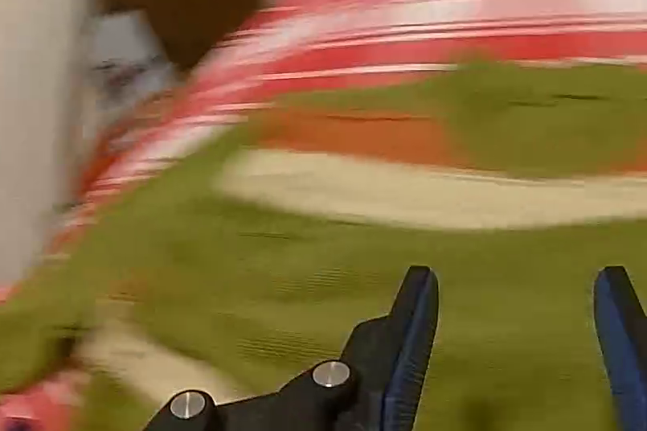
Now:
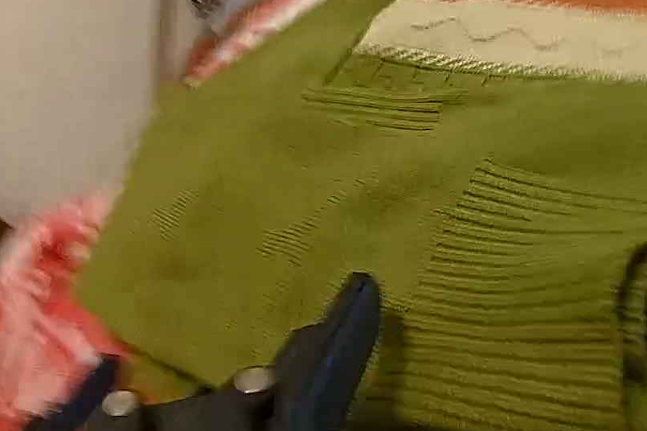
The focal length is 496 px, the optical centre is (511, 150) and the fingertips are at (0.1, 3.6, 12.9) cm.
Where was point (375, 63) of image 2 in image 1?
[235, 206]
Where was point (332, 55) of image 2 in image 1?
[201, 197]
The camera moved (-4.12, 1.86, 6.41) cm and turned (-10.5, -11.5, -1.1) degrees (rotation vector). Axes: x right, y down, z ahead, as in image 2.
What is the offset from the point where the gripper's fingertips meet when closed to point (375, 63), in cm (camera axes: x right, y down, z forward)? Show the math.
In image 1: (235, 206)
Lens distortion: too large to triangulate
Depth ≈ 20.8 cm
Right of the camera ≈ -5.9 cm
Down from the camera ≈ -3.8 cm
From the fingertips = (right, down, depth) − fingertips = (-5.9, -3.8, 20.8) − (0.1, 3.6, 12.9) = (-6.0, -7.4, 7.9) cm
Between the fingers? no
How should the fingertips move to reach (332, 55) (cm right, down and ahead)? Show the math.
In image 1: (201, 197)
Lens distortion: too large to triangulate
Depth ≈ 21.9 cm
Right of the camera ≈ -8.4 cm
Down from the camera ≈ -4.5 cm
From the fingertips = (right, down, depth) − fingertips = (-8.4, -4.5, 21.9) − (0.1, 3.6, 12.9) = (-8.5, -8.1, 9.0) cm
Between the fingers? no
